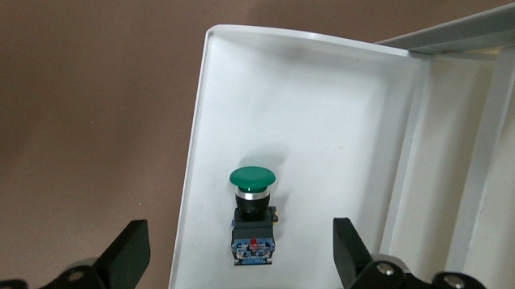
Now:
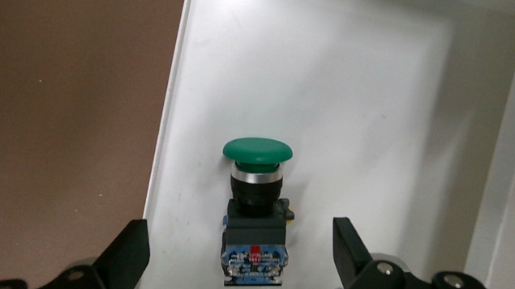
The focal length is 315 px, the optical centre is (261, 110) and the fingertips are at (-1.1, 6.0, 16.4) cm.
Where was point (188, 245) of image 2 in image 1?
[209, 240]
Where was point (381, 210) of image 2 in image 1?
[341, 211]
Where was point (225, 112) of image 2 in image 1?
[230, 150]
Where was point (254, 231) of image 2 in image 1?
[252, 229]
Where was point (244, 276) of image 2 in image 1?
[247, 259]
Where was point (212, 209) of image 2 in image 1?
[224, 215]
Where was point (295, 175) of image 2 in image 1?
[279, 190]
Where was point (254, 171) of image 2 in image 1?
[250, 191]
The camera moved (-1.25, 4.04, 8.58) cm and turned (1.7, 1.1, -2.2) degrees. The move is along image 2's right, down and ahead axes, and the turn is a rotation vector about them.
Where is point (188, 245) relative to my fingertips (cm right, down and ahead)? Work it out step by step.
In image 1: (209, 240)
Lens distortion: small
Corrected for the turn = (209, 240) rotated by (-1.7, -1.1, 2.2) degrees = (197, 249)
Parallax in x = 197 − 188 = 9 px, too small to triangulate
Depth by eye ≈ 19.4 cm
Right of the camera = (x − centre x) × depth / focal length = (188 − 261) × 19.4 / 315 = -4.5 cm
Down from the camera = (y − centre y) × depth / focal length = (245 − 110) × 19.4 / 315 = 8.3 cm
Offset = (right, down, depth) − fingertips = (-4.5, 8.3, 19.4) − (-1.1, 6.0, 16.4) = (-3.4, 2.3, 3.0) cm
Would the fingertips close on that exact spot? no
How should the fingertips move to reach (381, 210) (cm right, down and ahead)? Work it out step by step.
In image 1: (341, 211)
Lens distortion: small
Corrected for the turn = (341, 211) rotated by (-1.7, -1.1, 2.2) degrees = (331, 224)
Parallax in x = 331 − 381 = -50 px
Pixels from centre = 331 − 261 = 70 px
Depth = (focal length × move right − pixels from centre × move ahead) / parallax = (315 × (-1.25) − 70 × 8.58) / (-50) = (-393.75 − 600.6) / (-50) = -994.35 / (-50) = 19.9 cm
Right of the camera = (x − centre x) × depth / focal length = (381 − 261) × 19.9 / 315 = 7.6 cm
Down from the camera = (y − centre y) × depth / focal length = (210 − 110) × 19.9 / 315 = 6.3 cm
Offset = (right, down, depth) − fingertips = (7.6, 6.3, 19.9) − (-1.1, 6.0, 16.4) = (8.7, 0.3, 3.5) cm
Would the fingertips close on that exact spot? no
